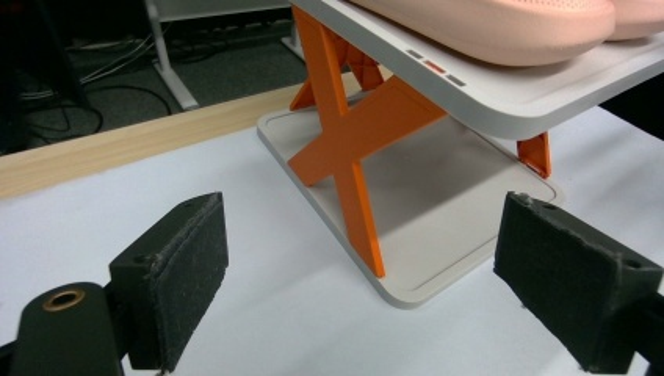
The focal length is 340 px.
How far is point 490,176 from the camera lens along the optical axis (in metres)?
0.357

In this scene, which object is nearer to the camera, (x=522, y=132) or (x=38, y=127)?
(x=522, y=132)

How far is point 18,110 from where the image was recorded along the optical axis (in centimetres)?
128.6

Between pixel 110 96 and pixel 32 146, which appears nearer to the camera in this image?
pixel 32 146

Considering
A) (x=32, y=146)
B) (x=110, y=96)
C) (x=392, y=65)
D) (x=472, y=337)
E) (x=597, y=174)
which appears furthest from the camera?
(x=110, y=96)

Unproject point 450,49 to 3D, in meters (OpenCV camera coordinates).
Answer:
(0.064, -0.074, 0.180)

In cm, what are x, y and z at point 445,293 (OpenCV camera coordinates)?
(9.1, 8.4, 26.7)

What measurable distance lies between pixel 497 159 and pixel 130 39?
6.867 feet

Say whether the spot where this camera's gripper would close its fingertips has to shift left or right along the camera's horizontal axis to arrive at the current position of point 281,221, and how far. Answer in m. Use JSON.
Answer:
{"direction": "left", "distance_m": 0.054}

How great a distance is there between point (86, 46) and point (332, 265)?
6.862 feet

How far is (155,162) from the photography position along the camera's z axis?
333mm

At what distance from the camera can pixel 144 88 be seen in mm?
1561

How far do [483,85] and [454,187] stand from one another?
0.657ft

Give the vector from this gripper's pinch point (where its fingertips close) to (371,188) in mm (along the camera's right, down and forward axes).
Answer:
(29, -5, 213)

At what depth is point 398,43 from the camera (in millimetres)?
168

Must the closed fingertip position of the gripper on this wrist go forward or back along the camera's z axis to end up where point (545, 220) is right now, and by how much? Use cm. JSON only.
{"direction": "back", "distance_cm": 4.6}

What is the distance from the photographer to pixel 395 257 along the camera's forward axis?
275 millimetres

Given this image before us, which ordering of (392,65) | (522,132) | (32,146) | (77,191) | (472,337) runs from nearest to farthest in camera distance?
(522,132)
(392,65)
(472,337)
(77,191)
(32,146)

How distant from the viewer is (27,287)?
0.770 feet

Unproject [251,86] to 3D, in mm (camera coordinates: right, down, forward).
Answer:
(-388, -492, 1663)

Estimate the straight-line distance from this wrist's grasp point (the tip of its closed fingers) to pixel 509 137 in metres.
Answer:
0.075

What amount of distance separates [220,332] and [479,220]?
239 millimetres

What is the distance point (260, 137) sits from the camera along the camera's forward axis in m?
0.371

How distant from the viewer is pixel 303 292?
255 mm

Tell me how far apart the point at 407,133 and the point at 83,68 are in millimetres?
1963

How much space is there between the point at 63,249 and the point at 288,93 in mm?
325

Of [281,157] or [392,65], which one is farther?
[281,157]
